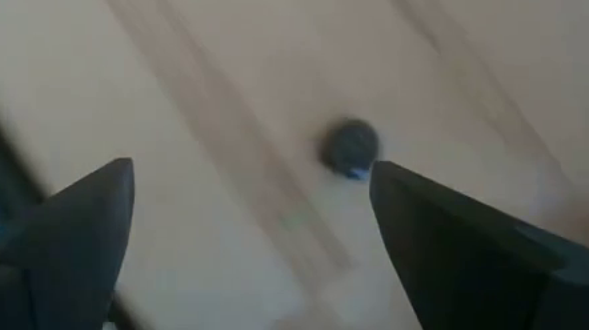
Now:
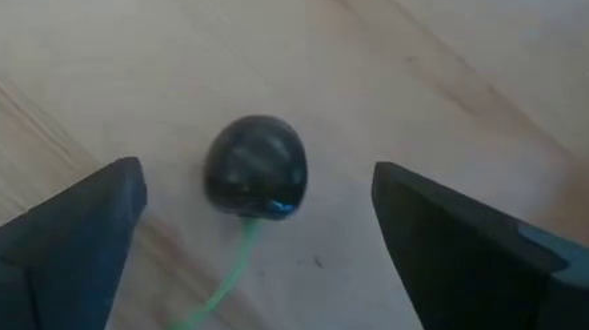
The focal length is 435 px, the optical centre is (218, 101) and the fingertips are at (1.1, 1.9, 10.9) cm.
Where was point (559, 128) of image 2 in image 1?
[565, 158]
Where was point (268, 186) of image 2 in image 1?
[352, 160]
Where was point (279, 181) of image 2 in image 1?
[358, 158]
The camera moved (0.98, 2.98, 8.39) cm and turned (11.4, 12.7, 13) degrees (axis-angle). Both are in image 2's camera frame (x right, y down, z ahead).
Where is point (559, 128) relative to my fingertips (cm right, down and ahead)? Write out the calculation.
Same point in image 1: (565, 158)
Lens distortion: small
Corrected for the turn = (565, 158) rotated by (-11.4, -12.7, -13) degrees = (448, 173)
Shift in x = 448 - 559 = -111 px
Pixels from centre = 448 - 218 = 230 px
Depth = (focal length × move right - pixels from centre × move ahead) / shift = (435 × 0.98 - 230 × 8.39) / (-111) = (426.3 - 1929.7) / (-111) = -1503.4 / (-111) = 13.5 cm
Right of the camera = (x - centre x) × depth / focal length = (559 - 218) × 13.5 / 435 = 10.6 cm
Down from the camera = (y - centre y) × depth / focal length = (128 - 101) × 13.5 / 435 = 0.8 cm
From the fingertips = (right, down, depth) - fingertips = (10.6, 0.8, 13.5) - (1.1, 1.9, 10.9) = (9.5, -1.1, 2.6) cm
If I closed now, would that point be between the fingertips? no
